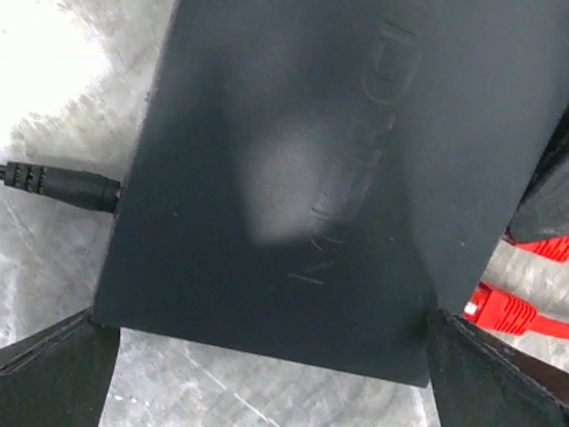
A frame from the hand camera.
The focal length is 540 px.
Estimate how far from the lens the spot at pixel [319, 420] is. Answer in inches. 7.3 in from the camera.
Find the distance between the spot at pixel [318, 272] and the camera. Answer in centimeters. It's 13.9 cm away.
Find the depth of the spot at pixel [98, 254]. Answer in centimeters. 15.0 cm or so.
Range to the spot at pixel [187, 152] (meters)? Close to 0.122 m.
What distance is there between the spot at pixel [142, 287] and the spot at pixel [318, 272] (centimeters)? It's about 4.4 cm.
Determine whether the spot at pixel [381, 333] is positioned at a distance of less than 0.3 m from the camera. Yep
